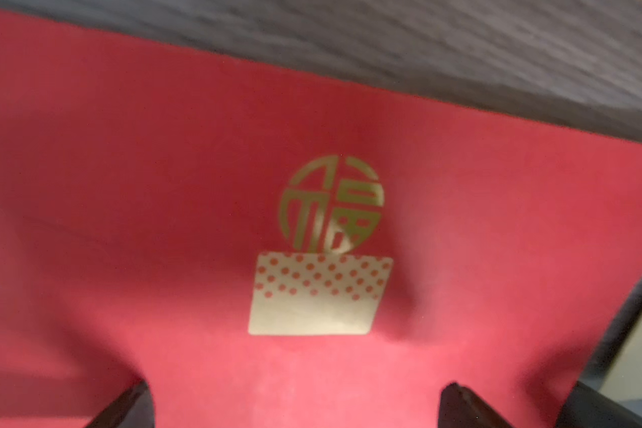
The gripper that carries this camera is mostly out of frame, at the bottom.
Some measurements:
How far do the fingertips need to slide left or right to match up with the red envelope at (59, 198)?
left 4.5 centimetres
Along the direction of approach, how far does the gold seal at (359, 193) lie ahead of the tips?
1.0 centimetres
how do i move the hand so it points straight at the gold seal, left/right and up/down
right 1.6 centimetres, then up 5.8 centimetres
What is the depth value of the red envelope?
6.6 centimetres
